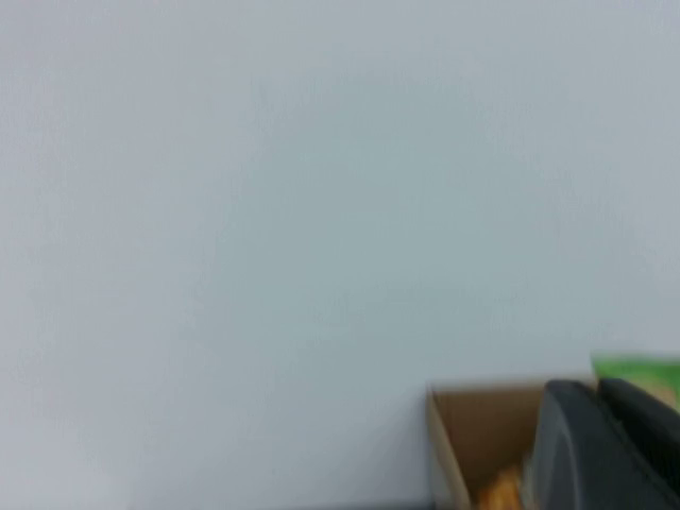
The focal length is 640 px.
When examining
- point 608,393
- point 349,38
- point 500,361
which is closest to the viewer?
point 608,393

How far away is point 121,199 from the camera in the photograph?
0.604m

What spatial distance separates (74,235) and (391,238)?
30.2cm

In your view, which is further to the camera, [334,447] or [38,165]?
[334,447]

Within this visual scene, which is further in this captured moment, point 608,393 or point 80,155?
point 80,155

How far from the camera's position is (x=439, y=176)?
0.610 meters

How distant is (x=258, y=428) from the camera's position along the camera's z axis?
680 mm

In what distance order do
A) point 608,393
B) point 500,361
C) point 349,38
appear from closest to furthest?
point 608,393 → point 349,38 → point 500,361

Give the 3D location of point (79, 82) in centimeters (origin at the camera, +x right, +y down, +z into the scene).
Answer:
(-22.8, -16.1, 57.5)

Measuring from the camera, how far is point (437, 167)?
0.608 metres

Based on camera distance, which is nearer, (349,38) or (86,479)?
(349,38)

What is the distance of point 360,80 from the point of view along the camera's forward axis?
1.915ft

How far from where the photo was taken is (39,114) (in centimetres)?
58.1

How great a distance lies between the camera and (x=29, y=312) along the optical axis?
2.078ft

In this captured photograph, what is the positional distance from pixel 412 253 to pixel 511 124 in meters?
0.151

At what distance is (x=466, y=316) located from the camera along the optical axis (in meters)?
0.654

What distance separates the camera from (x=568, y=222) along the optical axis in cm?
62.9

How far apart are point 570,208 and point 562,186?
2.4cm

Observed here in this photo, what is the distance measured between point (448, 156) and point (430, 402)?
244 mm

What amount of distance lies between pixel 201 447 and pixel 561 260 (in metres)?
0.418

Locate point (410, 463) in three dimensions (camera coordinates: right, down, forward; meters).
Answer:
(0.081, 0.219, 0.705)

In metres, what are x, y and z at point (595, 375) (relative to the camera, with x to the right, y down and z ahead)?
(0.270, 0.117, 0.675)

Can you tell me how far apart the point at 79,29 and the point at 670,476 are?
59.5 cm
